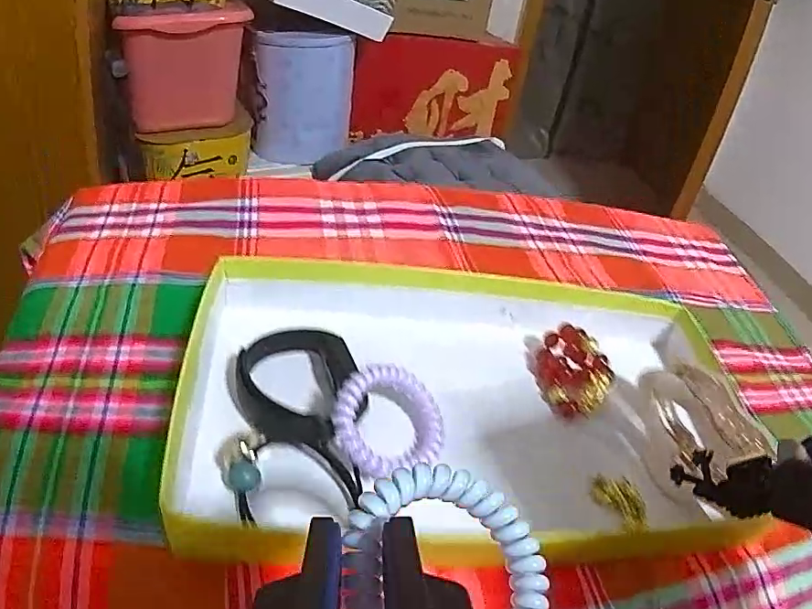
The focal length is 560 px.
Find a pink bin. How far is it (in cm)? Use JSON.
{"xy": [180, 54], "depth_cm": 72.4}
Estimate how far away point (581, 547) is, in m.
0.202
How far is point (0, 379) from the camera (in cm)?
24.2
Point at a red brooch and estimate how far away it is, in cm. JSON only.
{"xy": [571, 371], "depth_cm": 27.5}
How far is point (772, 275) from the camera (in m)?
1.543
